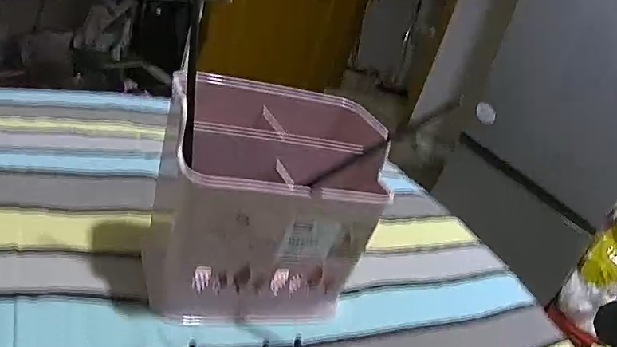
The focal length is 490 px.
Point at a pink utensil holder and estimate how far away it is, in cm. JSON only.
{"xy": [240, 242], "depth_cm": 30.2}
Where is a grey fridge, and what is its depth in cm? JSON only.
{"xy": [594, 54], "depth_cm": 90.5}
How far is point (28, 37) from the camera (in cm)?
143.1
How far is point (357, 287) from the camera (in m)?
0.406
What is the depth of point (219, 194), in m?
0.274
